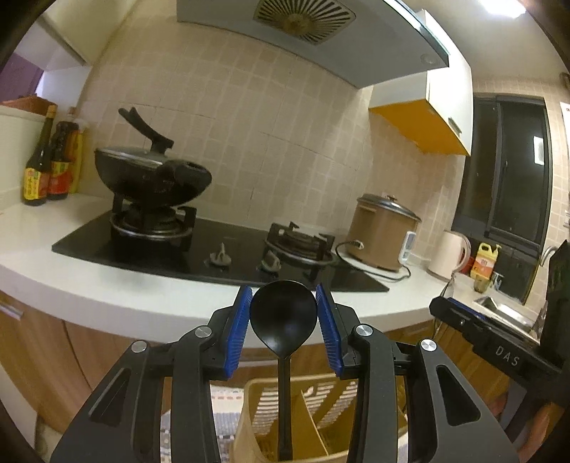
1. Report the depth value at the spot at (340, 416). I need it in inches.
7.2
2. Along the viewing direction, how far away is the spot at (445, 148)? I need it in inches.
35.8
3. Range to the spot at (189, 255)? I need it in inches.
15.0
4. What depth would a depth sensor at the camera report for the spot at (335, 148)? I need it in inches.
34.9
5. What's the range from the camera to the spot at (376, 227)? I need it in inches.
28.1
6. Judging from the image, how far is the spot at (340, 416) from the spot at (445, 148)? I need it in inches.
51.6
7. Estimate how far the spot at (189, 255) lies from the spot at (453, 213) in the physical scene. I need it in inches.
58.0
